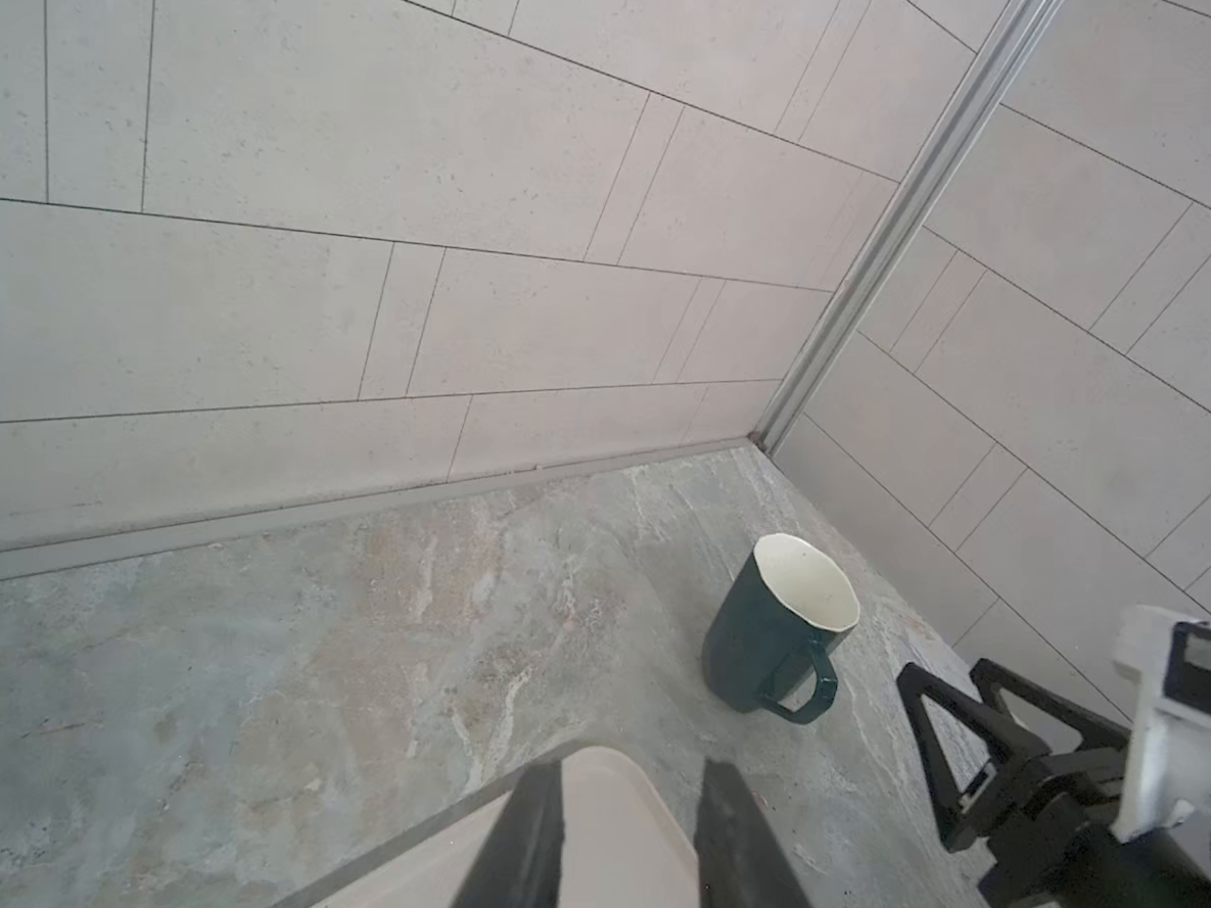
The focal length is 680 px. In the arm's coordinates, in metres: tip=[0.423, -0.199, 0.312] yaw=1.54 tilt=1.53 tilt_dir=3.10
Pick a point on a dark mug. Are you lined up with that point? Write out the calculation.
Dark mug: pixel (787, 616)
Where the gripper would land if lowered straight down: below the picture
Gap right in the picture ≈ 0.196 m
Gap up in the picture ≈ 0.279 m
Picture right, in the arm's axes = (cos(yaw), sin(yaw)) = (cos(1.54), sin(1.54)) = (0.031, 1.000)
Picture up, in the arm's axes = (-sin(yaw), cos(yaw)) = (-1.000, 0.031)
Move = gap right · picture right + gap up · picture up = 0.196 · (0.031, 1.000) + 0.279 · (-1.000, 0.031) = (-0.273, 0.205) m
New position = tip + move = (0.423, -0.199) + (-0.273, 0.205) = (0.150, 0.006) m
Distance to move = √((-0.273)² + 0.205²) = 0.341 m
Lined up (within 0.02 m)? 0.341 ≥ 0.02, so no
